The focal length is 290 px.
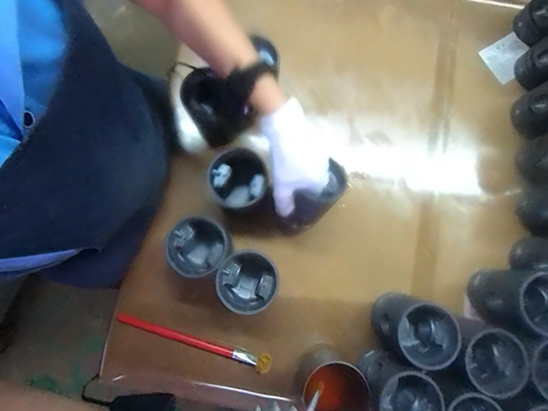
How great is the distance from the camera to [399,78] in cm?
61.9

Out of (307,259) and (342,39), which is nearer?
(307,259)

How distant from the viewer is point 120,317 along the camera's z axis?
19.65 inches

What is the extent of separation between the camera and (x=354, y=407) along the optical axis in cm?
43.9

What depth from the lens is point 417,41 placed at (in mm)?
631

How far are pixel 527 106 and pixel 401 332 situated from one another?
0.514 meters

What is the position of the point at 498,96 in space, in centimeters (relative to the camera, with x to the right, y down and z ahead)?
(47.3, -23.1, 60.7)

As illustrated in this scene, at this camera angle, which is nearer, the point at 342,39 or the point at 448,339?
the point at 448,339

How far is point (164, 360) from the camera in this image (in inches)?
19.55

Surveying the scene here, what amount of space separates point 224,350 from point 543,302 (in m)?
0.521

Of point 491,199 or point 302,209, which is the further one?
point 491,199

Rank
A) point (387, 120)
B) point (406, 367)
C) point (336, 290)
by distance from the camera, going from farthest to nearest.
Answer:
1. point (387, 120)
2. point (336, 290)
3. point (406, 367)

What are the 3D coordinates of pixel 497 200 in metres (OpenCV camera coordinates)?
(0.431, -0.009, 0.555)

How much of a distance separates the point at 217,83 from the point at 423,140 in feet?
1.381

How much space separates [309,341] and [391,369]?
0.148 metres

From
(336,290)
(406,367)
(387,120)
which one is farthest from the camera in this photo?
(387,120)

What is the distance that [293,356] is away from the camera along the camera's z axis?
0.521 m

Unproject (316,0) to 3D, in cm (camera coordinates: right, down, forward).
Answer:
(9.3, -45.0, 63.1)

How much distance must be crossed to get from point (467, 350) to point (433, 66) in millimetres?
557

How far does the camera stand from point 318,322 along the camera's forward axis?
1.790 feet

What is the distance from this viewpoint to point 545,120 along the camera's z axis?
0.548 m

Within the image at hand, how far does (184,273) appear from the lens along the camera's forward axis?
41.3 centimetres

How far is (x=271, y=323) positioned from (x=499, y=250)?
1.485 feet
